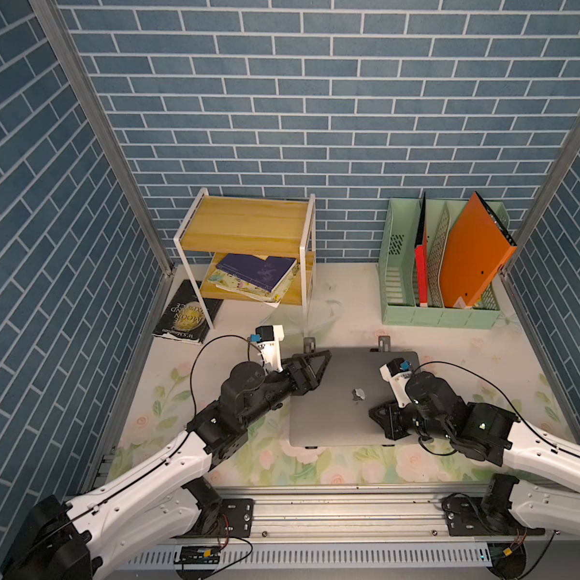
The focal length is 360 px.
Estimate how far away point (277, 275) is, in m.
0.96
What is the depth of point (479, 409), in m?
0.58
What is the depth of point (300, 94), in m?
0.84
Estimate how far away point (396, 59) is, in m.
0.79
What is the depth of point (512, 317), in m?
1.11
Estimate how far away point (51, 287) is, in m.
0.73
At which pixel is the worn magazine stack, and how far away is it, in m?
(218, 277), 0.965 m
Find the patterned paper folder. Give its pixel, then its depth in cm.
(442, 225), 106.6 cm
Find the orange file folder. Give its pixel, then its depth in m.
(487, 249), 0.878 m
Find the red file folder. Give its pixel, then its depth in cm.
(421, 244), 86.4 cm
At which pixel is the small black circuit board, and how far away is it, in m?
(209, 554), 0.724 m
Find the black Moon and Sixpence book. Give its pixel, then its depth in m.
(183, 316), 1.073 m
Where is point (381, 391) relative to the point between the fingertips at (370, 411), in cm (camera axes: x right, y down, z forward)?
3.7, -2.0, 8.3
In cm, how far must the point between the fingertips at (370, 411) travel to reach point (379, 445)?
13.3
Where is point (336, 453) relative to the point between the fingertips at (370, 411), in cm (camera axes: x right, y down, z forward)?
-7.2, 12.0, 6.8
